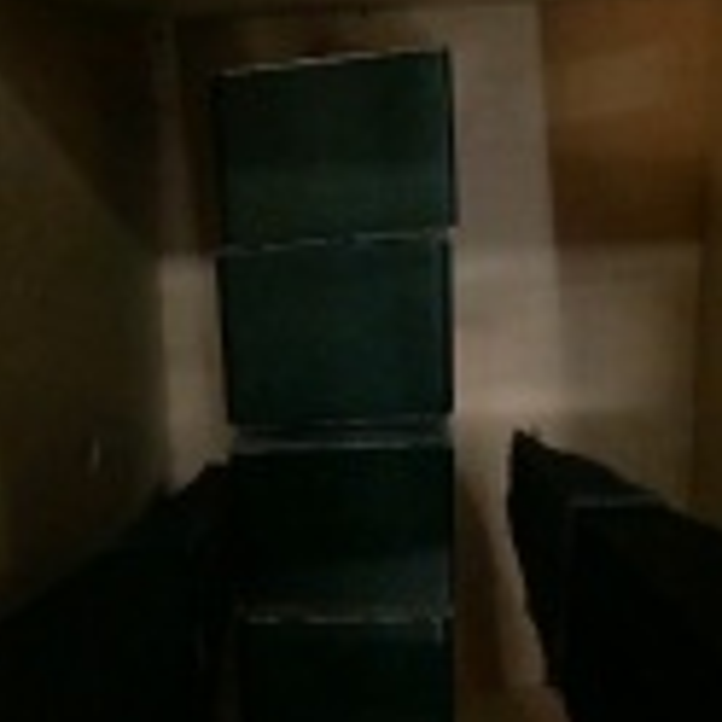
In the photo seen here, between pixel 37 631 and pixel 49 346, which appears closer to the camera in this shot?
pixel 37 631

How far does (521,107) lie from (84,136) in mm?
81

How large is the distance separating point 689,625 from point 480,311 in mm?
96

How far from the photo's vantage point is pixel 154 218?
178mm

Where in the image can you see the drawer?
(462, 404)

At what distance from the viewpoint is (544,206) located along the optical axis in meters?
0.18

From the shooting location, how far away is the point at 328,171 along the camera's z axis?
0.426 ft

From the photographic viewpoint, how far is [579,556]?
0.384ft

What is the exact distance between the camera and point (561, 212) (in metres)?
0.18

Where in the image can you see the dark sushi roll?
(340,229)

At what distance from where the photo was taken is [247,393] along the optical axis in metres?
0.14

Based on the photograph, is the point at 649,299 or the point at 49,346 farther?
the point at 649,299

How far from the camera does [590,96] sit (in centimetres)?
17.4

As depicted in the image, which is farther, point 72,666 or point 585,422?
point 585,422

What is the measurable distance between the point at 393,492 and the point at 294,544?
0.02 metres

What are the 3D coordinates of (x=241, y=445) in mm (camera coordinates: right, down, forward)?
(-18, 9, 136)

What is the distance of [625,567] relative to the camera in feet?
0.34

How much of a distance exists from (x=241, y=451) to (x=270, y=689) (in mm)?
28

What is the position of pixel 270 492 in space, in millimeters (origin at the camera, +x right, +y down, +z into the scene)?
(-13, 15, 135)
